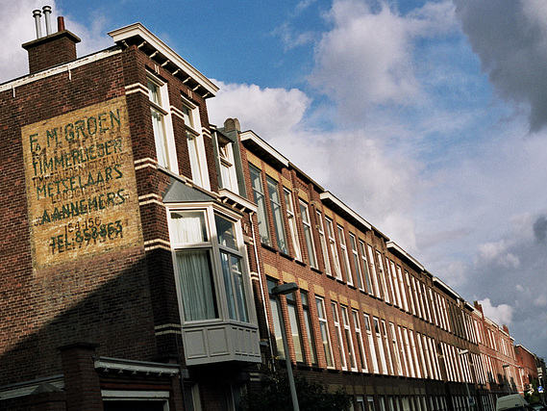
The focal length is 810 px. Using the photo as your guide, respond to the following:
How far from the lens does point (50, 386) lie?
14785 millimetres

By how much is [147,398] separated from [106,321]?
2790mm

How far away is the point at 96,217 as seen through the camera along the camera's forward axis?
2034 cm

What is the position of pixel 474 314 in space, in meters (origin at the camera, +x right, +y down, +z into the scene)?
(19.72, 10.66, 79.93)

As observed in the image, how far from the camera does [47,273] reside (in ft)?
67.0

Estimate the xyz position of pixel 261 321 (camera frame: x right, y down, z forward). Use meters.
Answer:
(-0.38, 3.46, 24.34)

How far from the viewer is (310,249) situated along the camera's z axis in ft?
108

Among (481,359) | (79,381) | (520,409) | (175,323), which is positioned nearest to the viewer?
(79,381)

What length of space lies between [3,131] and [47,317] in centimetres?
533

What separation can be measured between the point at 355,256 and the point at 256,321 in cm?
1826

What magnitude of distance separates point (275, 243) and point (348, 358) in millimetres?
7827

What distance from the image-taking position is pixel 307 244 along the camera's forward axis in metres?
32.7

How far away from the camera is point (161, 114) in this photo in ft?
72.2

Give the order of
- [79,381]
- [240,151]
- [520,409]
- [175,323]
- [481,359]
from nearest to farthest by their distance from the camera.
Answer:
[79,381]
[175,323]
[240,151]
[520,409]
[481,359]

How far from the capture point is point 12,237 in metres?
21.0

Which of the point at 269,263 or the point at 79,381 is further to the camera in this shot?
the point at 269,263

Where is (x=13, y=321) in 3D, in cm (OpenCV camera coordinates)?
(-658, 292, 2047)

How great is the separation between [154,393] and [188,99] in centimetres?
924

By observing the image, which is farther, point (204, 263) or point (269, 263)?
point (269, 263)

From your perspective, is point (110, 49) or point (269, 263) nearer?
point (110, 49)

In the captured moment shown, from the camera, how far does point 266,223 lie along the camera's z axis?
28468 millimetres

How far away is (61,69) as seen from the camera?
21.7 m

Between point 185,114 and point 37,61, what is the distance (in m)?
4.41
